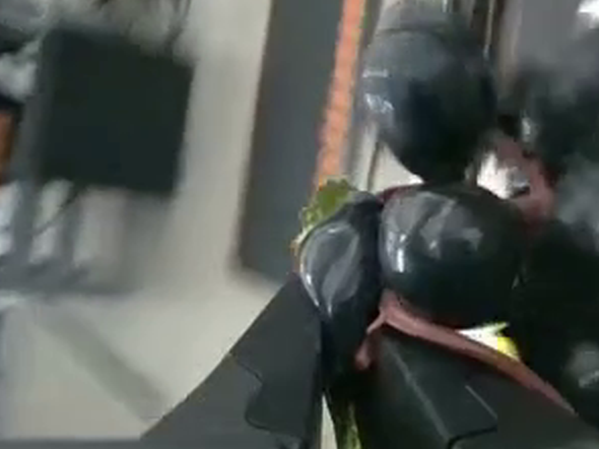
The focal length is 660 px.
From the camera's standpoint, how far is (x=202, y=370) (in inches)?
90.16

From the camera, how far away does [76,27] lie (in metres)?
2.266

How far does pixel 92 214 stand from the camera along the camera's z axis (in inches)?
129.36

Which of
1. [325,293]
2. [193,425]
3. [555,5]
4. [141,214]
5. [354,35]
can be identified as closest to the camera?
[193,425]

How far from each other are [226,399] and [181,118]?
2.543 metres

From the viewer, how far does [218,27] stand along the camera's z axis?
2.427 meters

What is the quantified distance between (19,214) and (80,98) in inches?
21.73

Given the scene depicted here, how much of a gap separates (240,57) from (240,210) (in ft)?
1.775

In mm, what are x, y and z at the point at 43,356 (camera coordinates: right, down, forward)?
(-1440, 738, 3681)

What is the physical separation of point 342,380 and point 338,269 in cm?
1.6

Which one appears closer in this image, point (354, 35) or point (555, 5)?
point (555, 5)

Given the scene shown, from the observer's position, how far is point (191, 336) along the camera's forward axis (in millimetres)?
2367

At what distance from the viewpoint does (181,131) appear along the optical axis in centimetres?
253.4

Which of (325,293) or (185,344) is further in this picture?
(185,344)

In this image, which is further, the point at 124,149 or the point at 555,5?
the point at 124,149

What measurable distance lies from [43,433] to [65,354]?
0.488m

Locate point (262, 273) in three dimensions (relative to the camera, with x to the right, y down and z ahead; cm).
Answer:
(-11.5, 14.8, 204.3)

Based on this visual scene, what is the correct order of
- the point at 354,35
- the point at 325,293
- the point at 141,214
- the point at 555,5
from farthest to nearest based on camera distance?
1. the point at 141,214
2. the point at 354,35
3. the point at 555,5
4. the point at 325,293

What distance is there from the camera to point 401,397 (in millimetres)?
72

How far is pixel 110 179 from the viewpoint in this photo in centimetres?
239.6

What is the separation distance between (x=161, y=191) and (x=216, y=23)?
2.211 feet

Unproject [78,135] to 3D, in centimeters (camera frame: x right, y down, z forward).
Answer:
(-79.2, -32.0, 230.8)

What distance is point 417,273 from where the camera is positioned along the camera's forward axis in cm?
8.6
